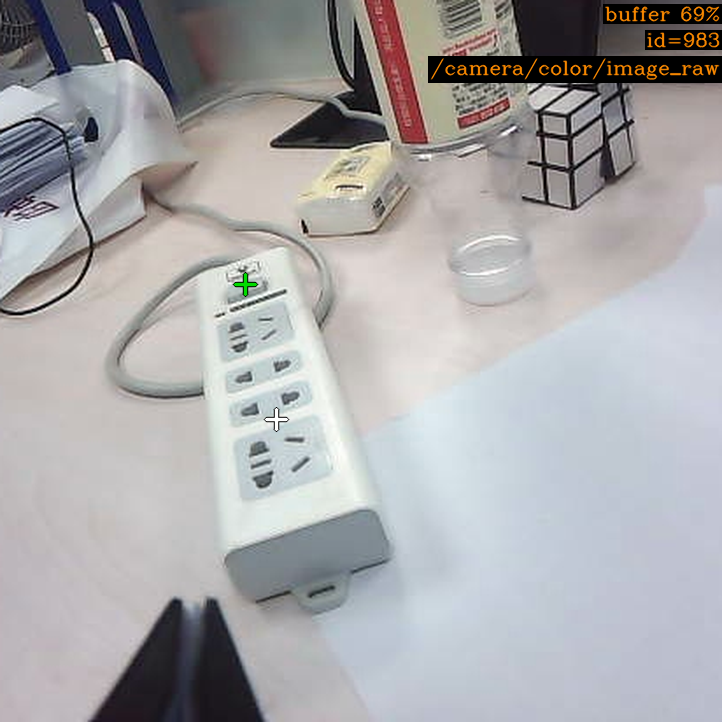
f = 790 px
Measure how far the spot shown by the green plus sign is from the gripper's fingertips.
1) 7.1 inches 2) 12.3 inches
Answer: 2
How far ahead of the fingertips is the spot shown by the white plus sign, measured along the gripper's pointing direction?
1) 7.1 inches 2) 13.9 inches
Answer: 1
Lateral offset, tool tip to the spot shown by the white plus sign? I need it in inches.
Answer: right by 0.4 inches
